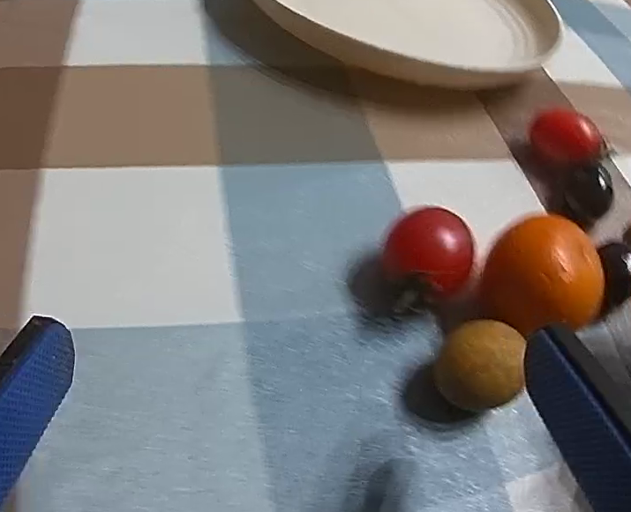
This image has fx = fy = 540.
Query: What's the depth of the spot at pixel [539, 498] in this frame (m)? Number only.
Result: 0.143
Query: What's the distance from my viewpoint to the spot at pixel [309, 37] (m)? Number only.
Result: 0.229
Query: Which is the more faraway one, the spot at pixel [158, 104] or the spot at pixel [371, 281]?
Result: spot at pixel [158, 104]
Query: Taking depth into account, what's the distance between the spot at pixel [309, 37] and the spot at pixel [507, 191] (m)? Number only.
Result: 0.111
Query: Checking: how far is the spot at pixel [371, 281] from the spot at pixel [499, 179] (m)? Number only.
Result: 0.084
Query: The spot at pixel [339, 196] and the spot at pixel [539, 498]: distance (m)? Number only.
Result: 0.127
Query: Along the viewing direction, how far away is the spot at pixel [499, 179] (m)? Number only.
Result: 0.223
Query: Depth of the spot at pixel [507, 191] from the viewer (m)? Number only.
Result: 0.219
